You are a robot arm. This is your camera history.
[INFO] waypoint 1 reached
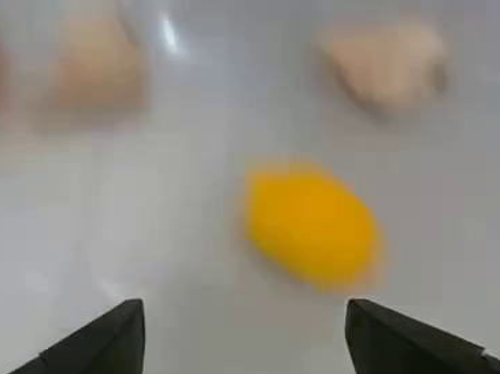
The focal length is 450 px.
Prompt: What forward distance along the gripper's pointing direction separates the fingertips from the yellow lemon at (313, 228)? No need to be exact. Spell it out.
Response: nine centimetres

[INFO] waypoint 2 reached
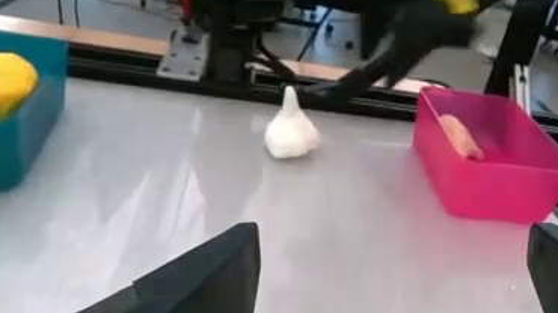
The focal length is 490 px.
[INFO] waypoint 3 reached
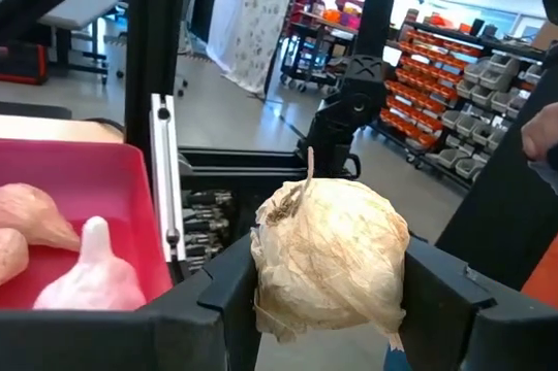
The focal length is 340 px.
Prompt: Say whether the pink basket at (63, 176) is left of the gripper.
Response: yes

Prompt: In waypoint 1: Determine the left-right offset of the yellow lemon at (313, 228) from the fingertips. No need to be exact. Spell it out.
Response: four centimetres to the right

